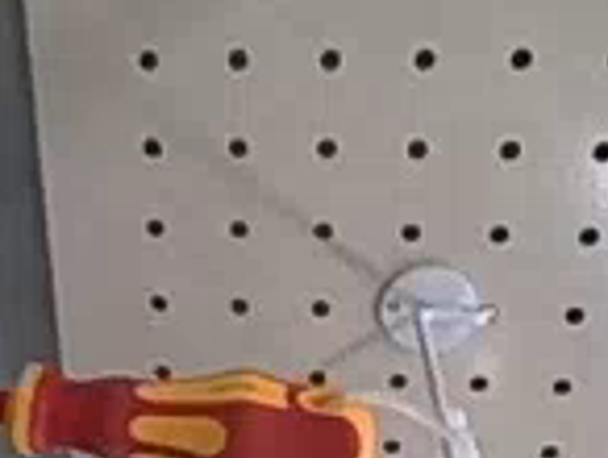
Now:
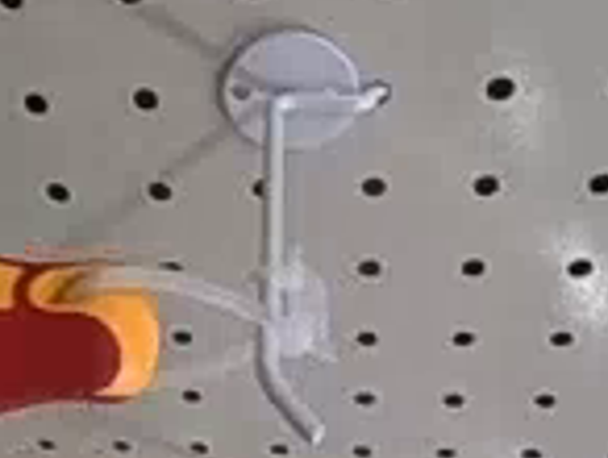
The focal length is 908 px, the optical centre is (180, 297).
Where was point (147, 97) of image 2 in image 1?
[322, 307]
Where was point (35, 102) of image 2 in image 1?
[239, 305]
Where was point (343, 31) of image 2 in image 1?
[470, 268]
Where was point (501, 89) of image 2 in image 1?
[575, 316]
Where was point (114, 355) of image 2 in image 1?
[356, 449]
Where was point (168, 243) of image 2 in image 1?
hidden
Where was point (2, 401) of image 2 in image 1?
out of view
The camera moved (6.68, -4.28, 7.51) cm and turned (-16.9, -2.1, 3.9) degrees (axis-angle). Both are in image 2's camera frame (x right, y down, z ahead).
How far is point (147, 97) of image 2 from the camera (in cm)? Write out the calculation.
In image 1: (322, 307)
Lens distortion: small
Without the rotation = (322, 307) rotated by (16.9, 2.1, -3.9) degrees = (354, 20)
Parallax in x = 354 - 147 = 207 px
Pixels from centre = 354 - 180 = 174 px
Depth = (focal length · move right - pixels from centre · move ahead) / parallax = (908 · 6.68 - 174 · 7.51) / 207 = (6065.44 - 1306.74) / 207 = 4758.7 / 207 = 23.0 cm
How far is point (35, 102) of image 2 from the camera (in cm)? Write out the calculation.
In image 1: (239, 305)
Lens distortion: small
Without the rotation = (239, 305) rotated by (16.9, 2.1, -3.9) degrees = (267, 24)
Parallax in x = 267 - 35 = 232 px
Pixels from centre = 267 - 180 = 87 px
Depth = (focal length · move right - pixels from centre · move ahead) / parallax = (908 · 6.68 - 87 · 7.51) / 232 = (6065.44 - 653.37) / 232 = 5412.07 / 232 = 23.3 cm
